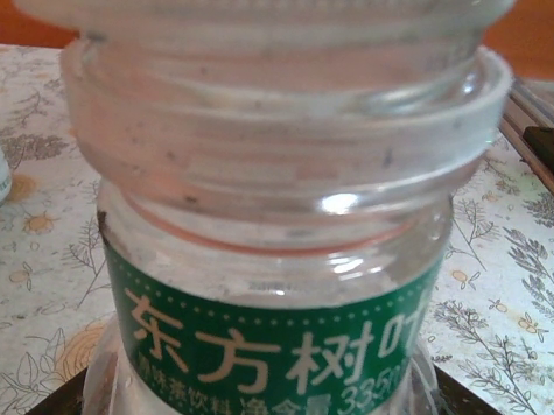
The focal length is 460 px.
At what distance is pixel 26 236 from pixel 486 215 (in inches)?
11.67

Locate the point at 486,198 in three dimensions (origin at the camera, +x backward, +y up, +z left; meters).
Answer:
(-0.339, 0.006, -0.153)

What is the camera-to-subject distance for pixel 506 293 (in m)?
0.25

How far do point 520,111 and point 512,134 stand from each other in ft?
0.25

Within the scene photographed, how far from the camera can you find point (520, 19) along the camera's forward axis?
592 mm

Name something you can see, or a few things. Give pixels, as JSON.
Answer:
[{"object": "clear bottle", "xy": [275, 292]}]

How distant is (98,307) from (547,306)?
230 millimetres

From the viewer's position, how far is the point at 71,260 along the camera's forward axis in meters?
0.24

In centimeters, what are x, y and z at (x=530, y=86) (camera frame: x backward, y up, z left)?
(-59.6, 15.3, -32.1)

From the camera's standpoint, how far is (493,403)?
18.9cm

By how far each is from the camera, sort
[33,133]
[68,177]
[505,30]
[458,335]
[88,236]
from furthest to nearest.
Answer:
[505,30] > [33,133] > [68,177] > [88,236] > [458,335]

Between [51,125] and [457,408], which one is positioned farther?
[51,125]

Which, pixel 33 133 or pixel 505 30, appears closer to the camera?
pixel 33 133

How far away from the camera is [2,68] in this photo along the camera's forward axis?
1.662 feet

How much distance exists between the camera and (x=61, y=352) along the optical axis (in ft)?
0.62

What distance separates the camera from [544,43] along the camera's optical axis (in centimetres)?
60.6

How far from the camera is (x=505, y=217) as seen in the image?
319 millimetres

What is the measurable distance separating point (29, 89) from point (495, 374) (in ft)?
1.57
